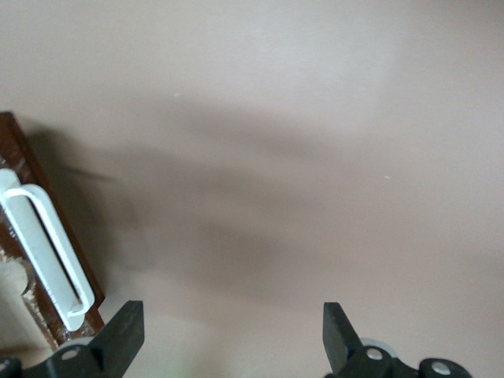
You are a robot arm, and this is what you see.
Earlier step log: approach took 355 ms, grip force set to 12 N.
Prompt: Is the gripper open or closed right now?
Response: The gripper is open.

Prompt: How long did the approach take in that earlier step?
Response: The approach took 355 ms.

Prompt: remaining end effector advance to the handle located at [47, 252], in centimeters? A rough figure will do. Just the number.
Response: 20

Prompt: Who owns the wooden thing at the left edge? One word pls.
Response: Unknown

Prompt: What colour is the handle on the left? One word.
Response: White

